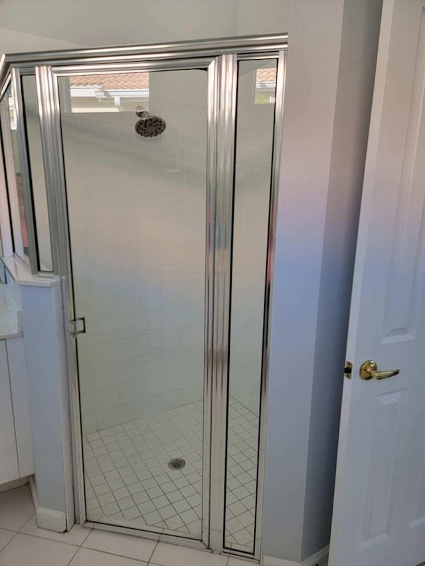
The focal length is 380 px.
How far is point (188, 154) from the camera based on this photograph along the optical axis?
1873mm

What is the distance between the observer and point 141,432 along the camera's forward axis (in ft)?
7.01

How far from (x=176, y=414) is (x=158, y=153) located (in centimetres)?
143

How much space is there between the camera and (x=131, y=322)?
2.20 metres

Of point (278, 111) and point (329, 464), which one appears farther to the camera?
point (329, 464)

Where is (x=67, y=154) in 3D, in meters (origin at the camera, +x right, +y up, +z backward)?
(-0.57, 0.50, -1.48)

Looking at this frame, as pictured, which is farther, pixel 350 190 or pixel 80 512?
pixel 80 512

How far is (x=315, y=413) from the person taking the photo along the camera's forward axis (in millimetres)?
1294

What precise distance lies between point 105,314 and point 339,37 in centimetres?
161

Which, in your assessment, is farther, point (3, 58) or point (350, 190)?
point (3, 58)

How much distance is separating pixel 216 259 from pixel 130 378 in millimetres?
1217

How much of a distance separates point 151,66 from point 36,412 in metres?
1.38

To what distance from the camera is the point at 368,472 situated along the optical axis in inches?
50.4

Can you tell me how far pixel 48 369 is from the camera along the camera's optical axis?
150cm

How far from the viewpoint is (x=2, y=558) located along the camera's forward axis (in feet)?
4.91

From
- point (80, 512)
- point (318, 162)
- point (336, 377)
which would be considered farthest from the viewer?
point (80, 512)

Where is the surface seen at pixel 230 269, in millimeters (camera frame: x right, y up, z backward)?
(65, 47, -1343)

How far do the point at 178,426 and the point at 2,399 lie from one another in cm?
89

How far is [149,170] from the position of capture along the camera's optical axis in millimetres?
2035

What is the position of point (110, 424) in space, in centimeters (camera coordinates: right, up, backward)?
(-56, -78, -210)

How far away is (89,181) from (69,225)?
0.41m

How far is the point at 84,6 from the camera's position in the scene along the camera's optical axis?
1.82m

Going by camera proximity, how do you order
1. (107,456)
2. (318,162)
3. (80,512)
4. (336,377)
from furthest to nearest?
(107,456), (80,512), (336,377), (318,162)
